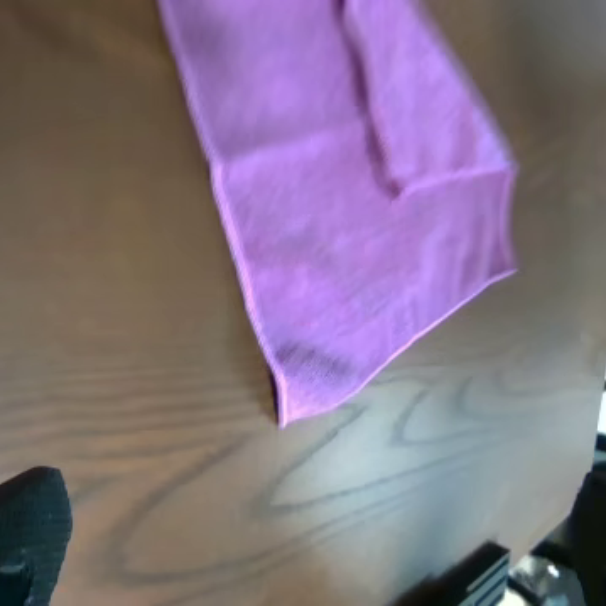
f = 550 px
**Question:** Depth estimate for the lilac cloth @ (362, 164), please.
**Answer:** 34.8 cm

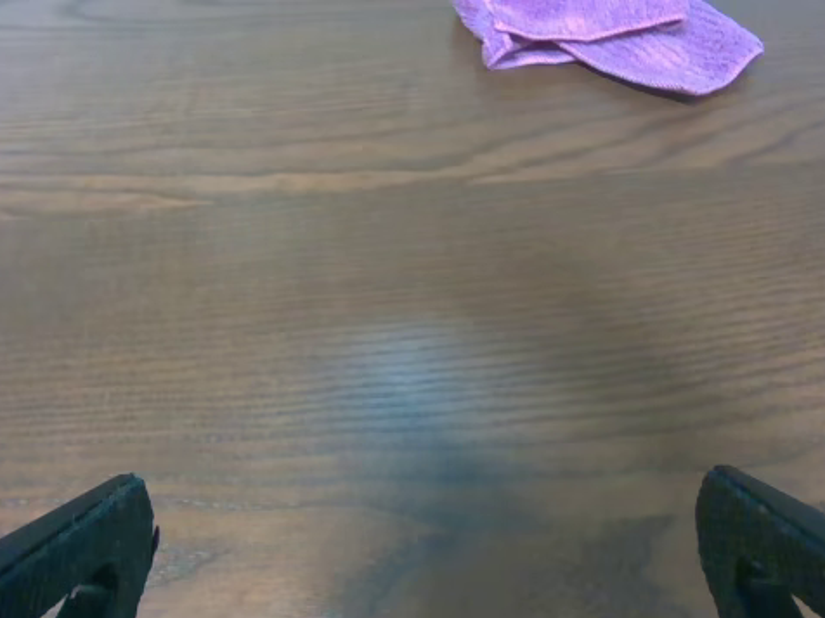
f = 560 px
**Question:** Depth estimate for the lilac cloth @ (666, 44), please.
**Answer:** 35.8 cm

